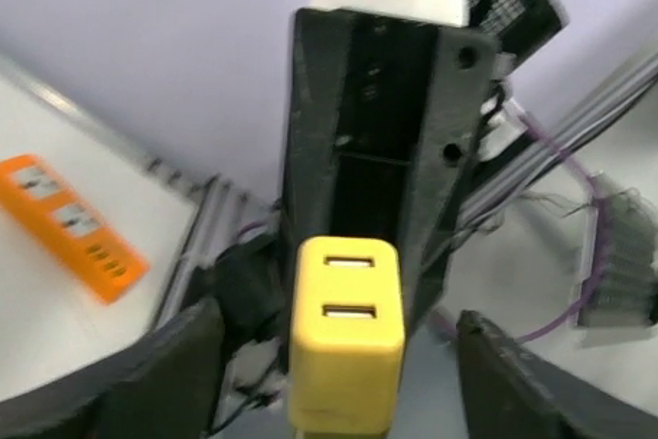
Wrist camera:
The horizontal offset in the image from the tool tip to the yellow USB charger located at <349, 324> is 0.003 meters to the right.
